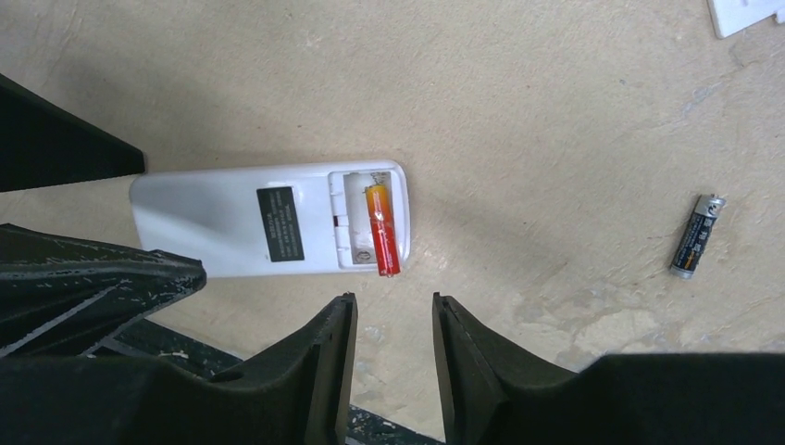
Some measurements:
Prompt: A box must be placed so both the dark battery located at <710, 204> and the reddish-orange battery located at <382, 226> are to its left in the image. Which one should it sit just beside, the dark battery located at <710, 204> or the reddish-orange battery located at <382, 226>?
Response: the dark battery

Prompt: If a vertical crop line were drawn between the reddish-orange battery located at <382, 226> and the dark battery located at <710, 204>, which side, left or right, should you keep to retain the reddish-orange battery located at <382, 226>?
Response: left

